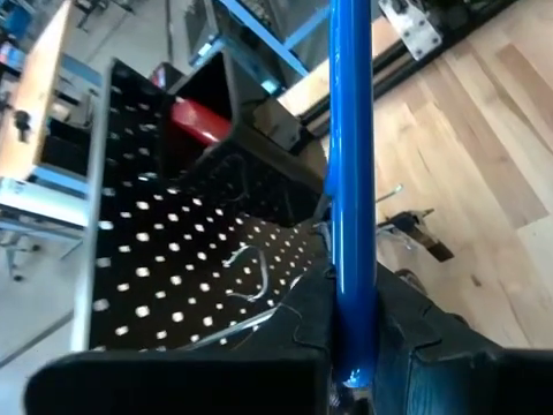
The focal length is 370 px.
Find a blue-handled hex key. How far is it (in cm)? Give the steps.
Location: (350, 173)
Endpoints: (330, 194), (373, 193)
Apparent size = √((373 - 330)² + (194 - 193)²) = 43 px
Real size ≈ 1.0 cm
Distance = focal length × real size / apparent size = 370 × 1.0 / 43 = 8.6 cm
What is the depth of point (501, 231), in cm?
48.5
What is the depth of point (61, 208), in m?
2.384
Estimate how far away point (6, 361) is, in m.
3.345
